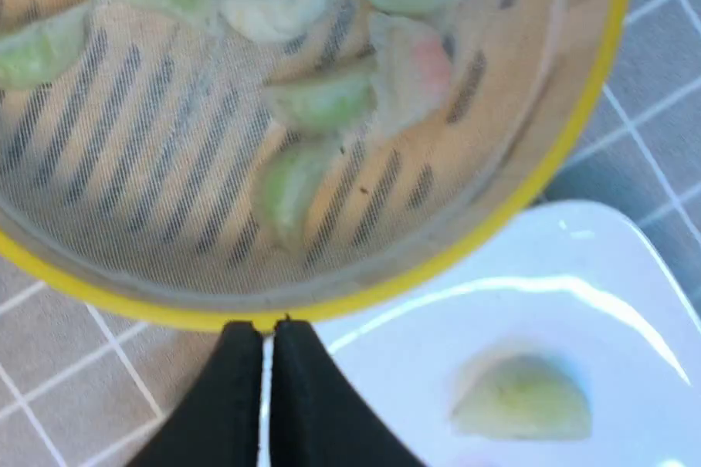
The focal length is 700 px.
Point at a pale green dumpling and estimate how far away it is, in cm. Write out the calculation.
Location: (20, 59)
Edges: (15, 29), (25, 89)
Apparent size = √((25 - 15)² + (89 - 29)²) = 61 px
Real size ≈ 2.3 cm
Distance from the camera = focal length × real size / apparent size = 700 × 2.3 / 61 = 26.4 cm
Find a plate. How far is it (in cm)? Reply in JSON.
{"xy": [566, 294], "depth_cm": 29.2}
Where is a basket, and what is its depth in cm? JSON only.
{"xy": [96, 178], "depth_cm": 26.9}
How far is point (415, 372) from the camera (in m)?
0.293
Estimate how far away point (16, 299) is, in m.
0.300
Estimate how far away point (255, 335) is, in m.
0.108
